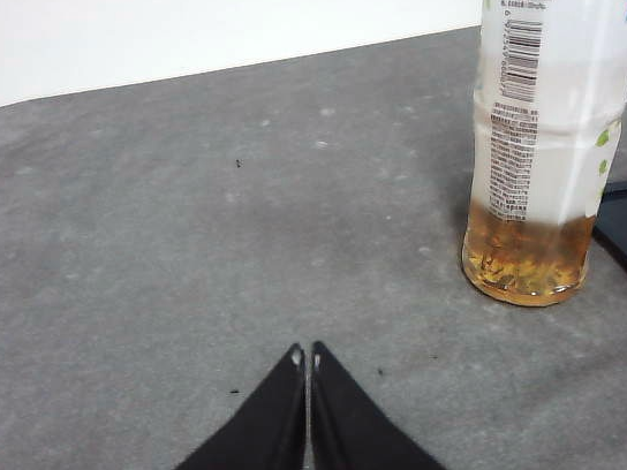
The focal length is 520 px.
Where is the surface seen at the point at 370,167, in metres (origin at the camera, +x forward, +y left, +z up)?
(0.422, -0.046, 0.055)

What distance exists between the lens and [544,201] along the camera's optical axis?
9.12 inches

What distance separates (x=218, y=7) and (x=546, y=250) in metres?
0.525

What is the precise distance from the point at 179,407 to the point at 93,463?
0.043 m

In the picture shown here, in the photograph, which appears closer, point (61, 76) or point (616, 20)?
point (616, 20)

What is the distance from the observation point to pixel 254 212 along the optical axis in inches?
15.27

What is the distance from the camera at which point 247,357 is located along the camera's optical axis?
27.5 cm

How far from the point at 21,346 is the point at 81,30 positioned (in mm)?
461

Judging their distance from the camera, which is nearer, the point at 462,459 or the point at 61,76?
the point at 462,459

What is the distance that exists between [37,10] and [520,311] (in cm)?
62.0

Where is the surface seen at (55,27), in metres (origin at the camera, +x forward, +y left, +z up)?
(0.620, 0.305, 0.247)

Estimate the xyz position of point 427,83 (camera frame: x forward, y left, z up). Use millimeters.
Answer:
(550, -119, 159)

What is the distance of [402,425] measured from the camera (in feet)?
0.760

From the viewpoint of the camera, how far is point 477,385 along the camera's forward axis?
0.802ft

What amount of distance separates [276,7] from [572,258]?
51.2 centimetres

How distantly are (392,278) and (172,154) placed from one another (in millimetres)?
269

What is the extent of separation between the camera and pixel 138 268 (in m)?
0.348

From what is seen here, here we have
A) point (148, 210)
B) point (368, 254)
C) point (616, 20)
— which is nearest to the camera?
point (616, 20)

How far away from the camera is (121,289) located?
333 millimetres

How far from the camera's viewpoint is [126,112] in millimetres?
595

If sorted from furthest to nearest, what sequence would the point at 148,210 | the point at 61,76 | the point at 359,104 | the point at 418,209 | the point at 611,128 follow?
the point at 61,76
the point at 359,104
the point at 148,210
the point at 418,209
the point at 611,128

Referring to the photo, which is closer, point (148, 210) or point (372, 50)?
point (148, 210)

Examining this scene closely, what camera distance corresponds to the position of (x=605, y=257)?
30.4cm
